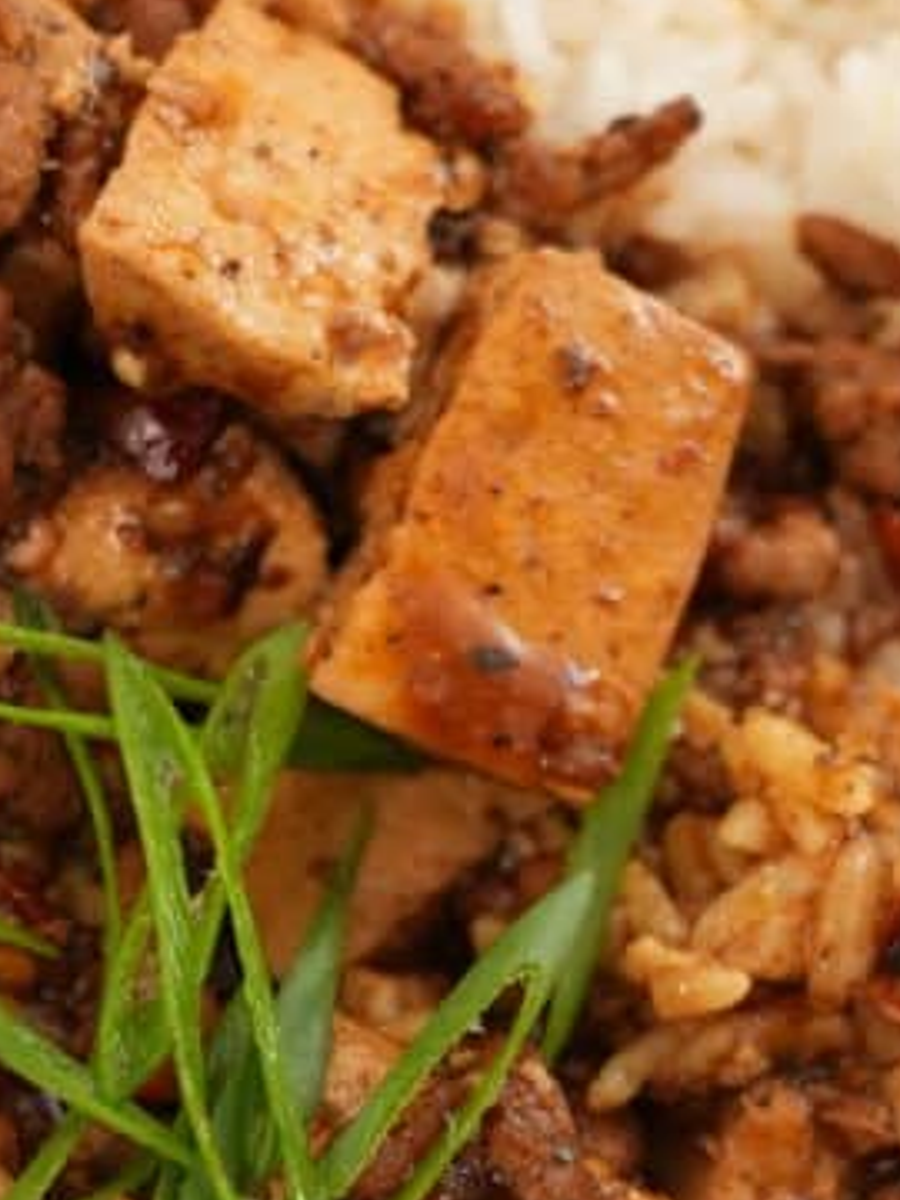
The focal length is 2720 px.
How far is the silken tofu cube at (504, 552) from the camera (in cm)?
19.1
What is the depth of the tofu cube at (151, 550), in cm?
19.9
